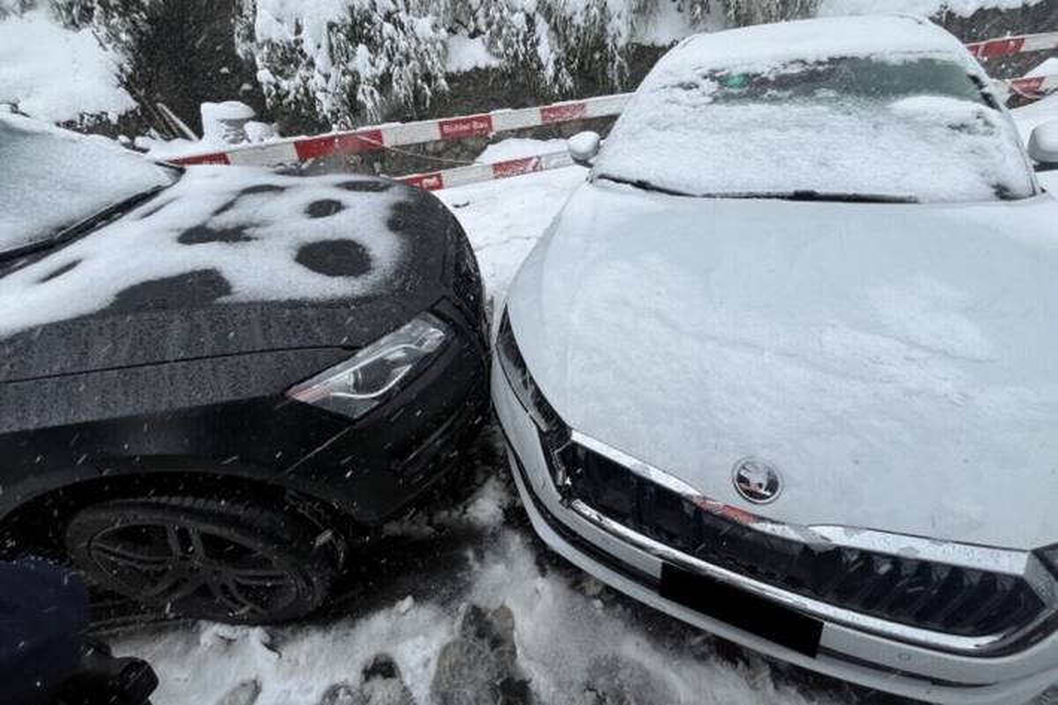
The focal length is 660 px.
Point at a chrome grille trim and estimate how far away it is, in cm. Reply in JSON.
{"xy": [830, 532], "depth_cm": 115.3}
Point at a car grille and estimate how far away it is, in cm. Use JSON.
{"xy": [805, 564], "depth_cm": 119.7}
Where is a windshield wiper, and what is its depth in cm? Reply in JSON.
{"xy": [772, 193], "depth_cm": 182.8}
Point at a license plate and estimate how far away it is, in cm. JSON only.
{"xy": [742, 610], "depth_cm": 127.8}
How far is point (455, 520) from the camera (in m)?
1.89
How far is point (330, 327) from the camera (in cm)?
146.9
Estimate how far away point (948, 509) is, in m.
1.12
